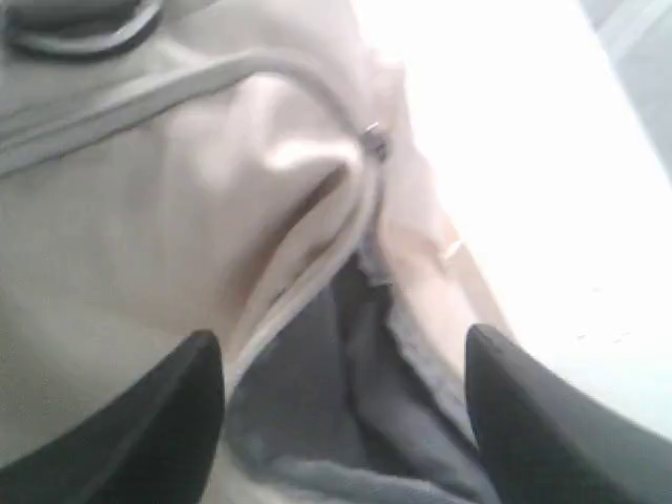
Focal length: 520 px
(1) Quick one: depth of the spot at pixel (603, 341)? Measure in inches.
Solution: The spot at pixel (603, 341) lies at roughly 16.1 in from the camera.
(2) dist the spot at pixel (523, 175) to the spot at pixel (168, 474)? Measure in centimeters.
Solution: Going straight from the spot at pixel (523, 175) to the spot at pixel (168, 474) covers 44.5 cm.
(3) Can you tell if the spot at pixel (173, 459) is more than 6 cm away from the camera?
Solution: yes
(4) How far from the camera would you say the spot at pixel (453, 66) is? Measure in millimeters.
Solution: The z-distance from the camera to the spot at pixel (453, 66) is 524 mm.
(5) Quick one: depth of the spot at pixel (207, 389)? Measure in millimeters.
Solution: The depth of the spot at pixel (207, 389) is 107 mm.
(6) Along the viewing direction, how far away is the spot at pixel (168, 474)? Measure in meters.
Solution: In this image, the depth of the spot at pixel (168, 474) is roughly 0.088 m.
